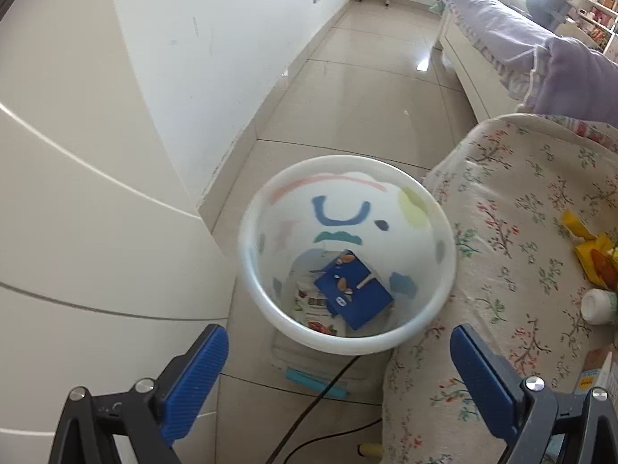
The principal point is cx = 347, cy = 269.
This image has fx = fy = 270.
Operator: Relative to the camera, what is the 3D location of the blue packet? Give three values in cm along the axes x right, y down, z forward.
Robot: (2.1, 5.7, 36.1)
